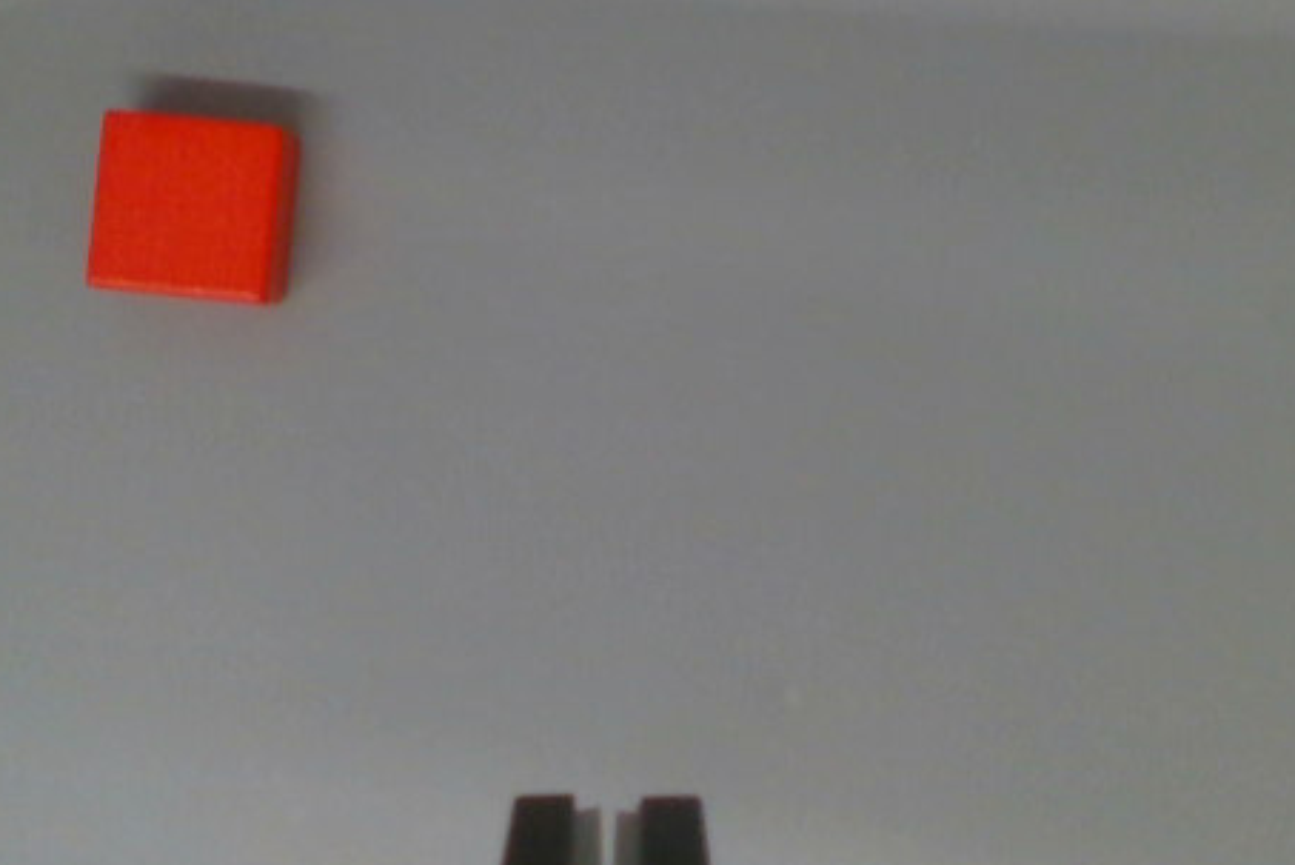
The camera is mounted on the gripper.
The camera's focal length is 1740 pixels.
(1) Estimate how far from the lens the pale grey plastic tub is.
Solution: Roughly 45 centimeters from the viewpoint.
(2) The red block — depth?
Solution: 43 centimeters or so.
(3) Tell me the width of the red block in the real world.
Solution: 5 centimeters wide.
